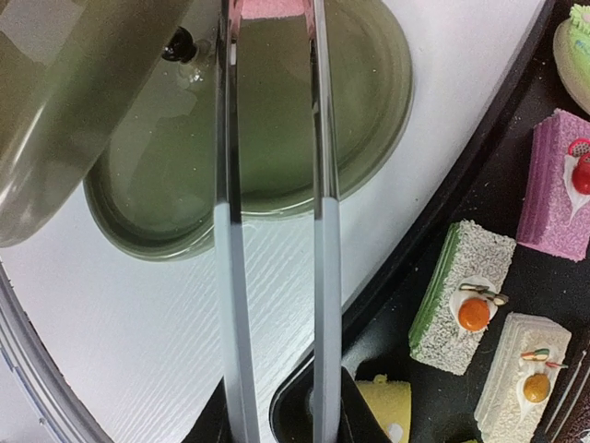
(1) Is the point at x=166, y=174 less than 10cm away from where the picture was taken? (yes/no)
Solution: no
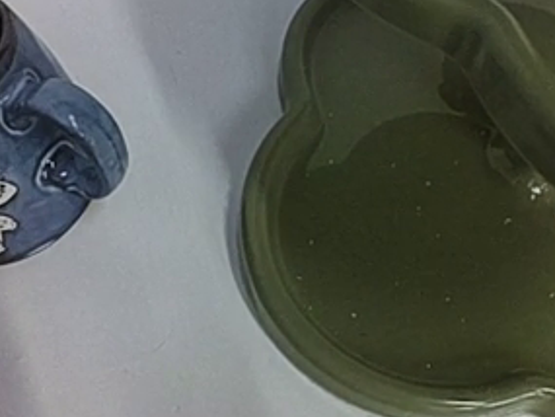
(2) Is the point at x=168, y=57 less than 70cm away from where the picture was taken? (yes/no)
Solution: yes
